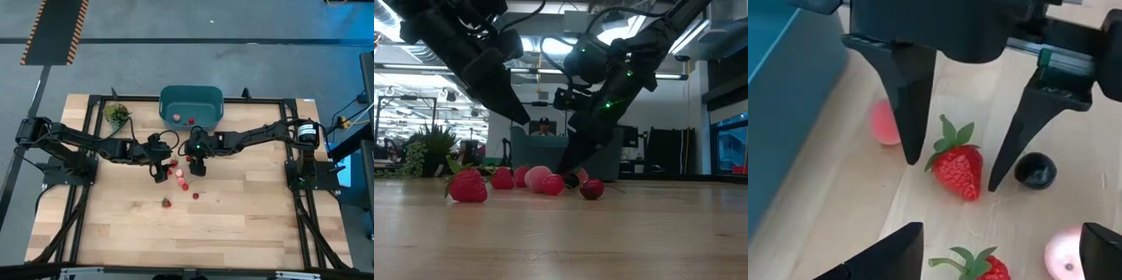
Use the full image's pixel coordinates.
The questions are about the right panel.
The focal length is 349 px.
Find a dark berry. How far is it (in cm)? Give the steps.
Location: (1034, 171)
Opposite edges: (1027, 187), (1044, 155)
Size in pixels = sqrt((1044 - 1027)^2 + (187 - 155)^2) = 36 px
True size ≈ 2.3 cm
Depth = focal length * true size / size in pixels = 349 * 2.3 / 36 = 22.3 cm
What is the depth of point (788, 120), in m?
0.233
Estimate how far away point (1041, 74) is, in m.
0.157
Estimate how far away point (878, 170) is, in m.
0.246
